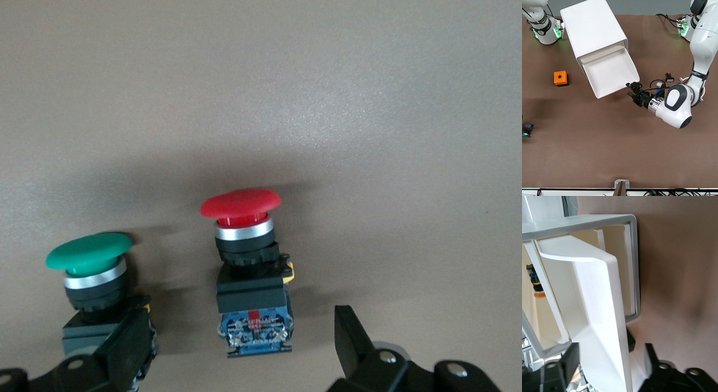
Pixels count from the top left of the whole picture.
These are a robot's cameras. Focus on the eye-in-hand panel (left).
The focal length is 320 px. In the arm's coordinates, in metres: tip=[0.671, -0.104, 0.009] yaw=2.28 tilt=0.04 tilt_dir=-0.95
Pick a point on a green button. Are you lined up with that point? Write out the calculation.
Green button: at (88, 255)
Spot straight below the gripper: (242, 312)
Gap right in the image ≈ -0.074 m
Gap up in the image ≈ 0.034 m
Image right, in the arm's axes = (cos(yaw), sin(yaw)) = (cos(2.28), sin(2.28)) = (-0.651, 0.759)
Image up, in the arm's axes = (-sin(yaw), cos(yaw)) = (-0.759, -0.651)
Move = gap right · image right + gap up · image up = -0.074 · (-0.651, 0.759) + 0.034 · (-0.759, -0.651) = (0.022, -0.078) m
New position = tip + move = (0.671, -0.104) + (0.022, -0.078) = (0.693, -0.182) m
Distance to move = √(0.022² + (-0.078)²) = 0.081 m
Lined up (within 0.02 m)? 0.081 ≥ 0.02, so no
